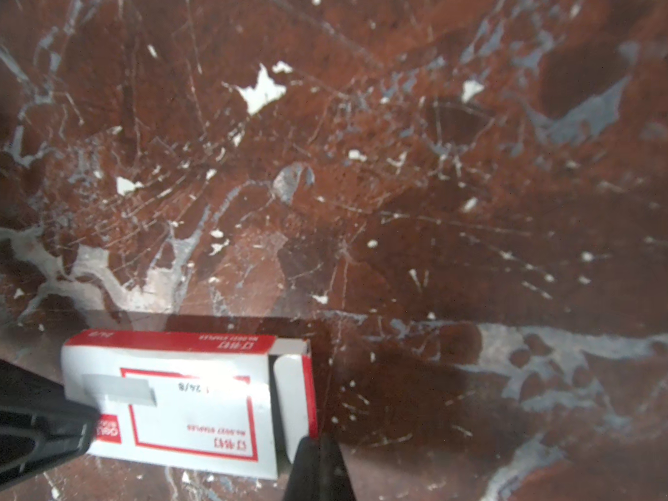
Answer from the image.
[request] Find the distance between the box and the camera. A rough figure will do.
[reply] 10 centimetres.
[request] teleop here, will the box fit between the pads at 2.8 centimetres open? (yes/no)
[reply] No.
